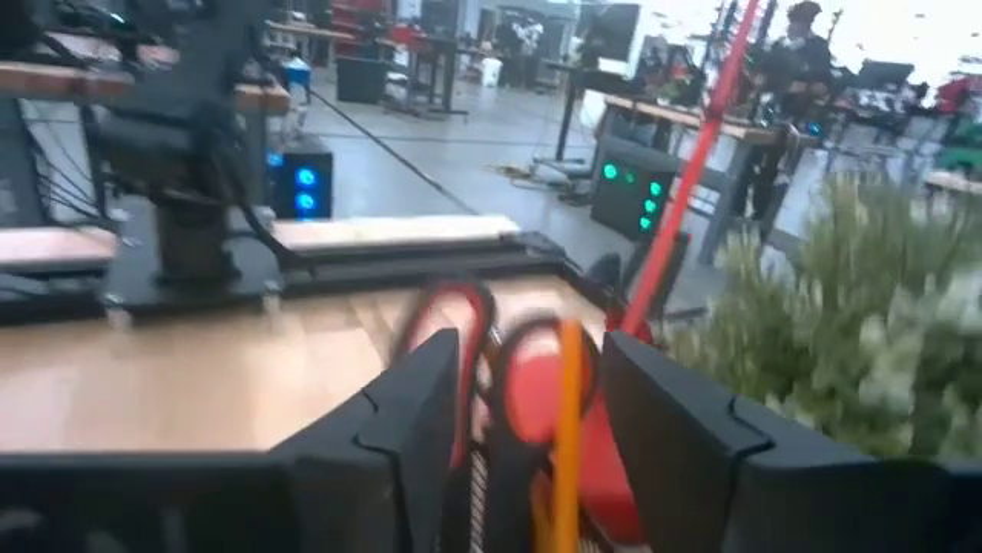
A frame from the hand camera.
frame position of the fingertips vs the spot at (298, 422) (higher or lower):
higher
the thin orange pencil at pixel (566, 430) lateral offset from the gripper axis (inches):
right: 0.6
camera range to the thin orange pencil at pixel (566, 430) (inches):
6.6
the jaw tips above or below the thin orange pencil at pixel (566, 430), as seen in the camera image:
above
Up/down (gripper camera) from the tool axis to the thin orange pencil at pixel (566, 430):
down
